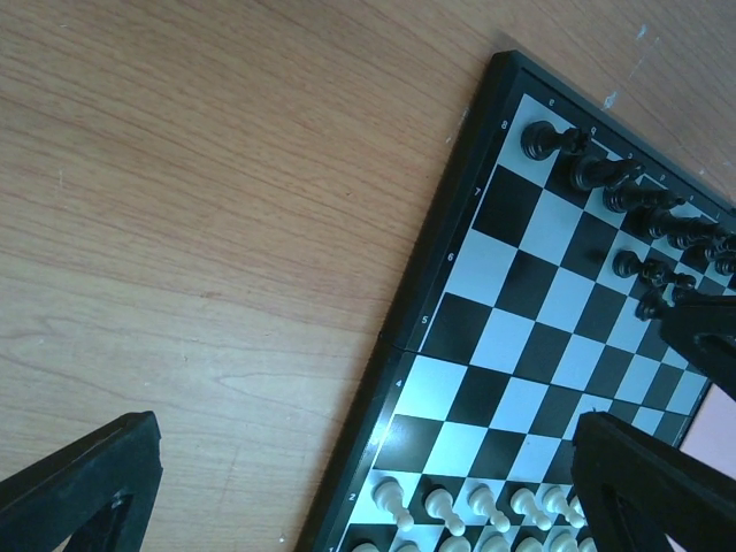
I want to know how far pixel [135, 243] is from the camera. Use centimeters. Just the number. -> 16.9
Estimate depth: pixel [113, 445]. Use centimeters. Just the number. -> 7.8
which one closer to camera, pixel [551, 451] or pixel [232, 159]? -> pixel [232, 159]
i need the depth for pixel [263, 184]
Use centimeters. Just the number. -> 18.2
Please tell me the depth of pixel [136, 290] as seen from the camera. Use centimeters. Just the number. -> 17.4
